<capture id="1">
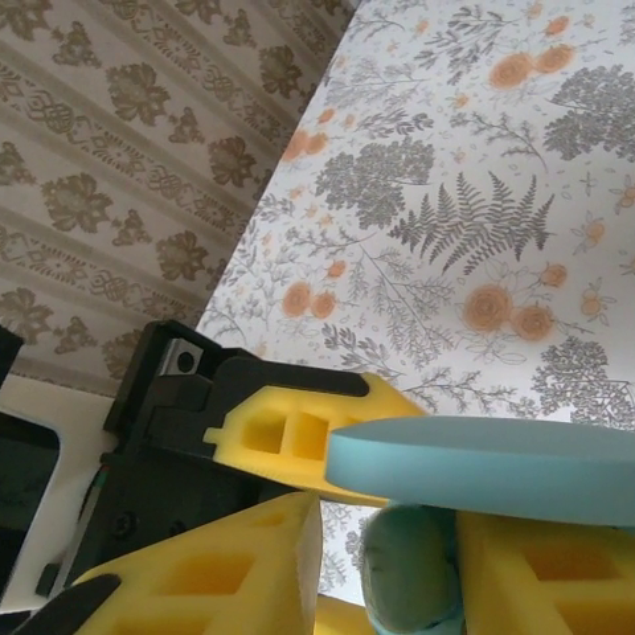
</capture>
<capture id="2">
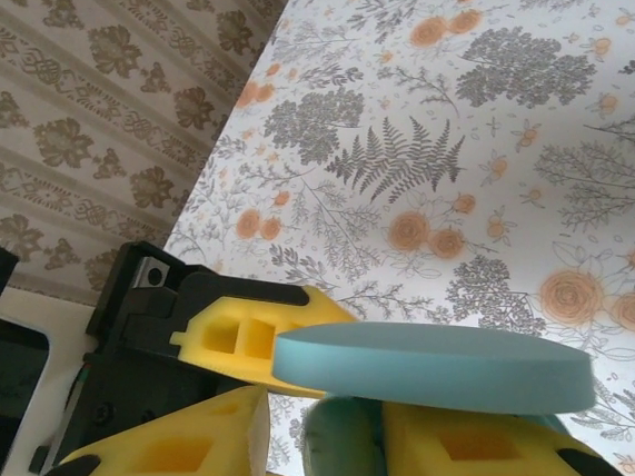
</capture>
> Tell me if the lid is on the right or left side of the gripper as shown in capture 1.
right
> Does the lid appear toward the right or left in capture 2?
right
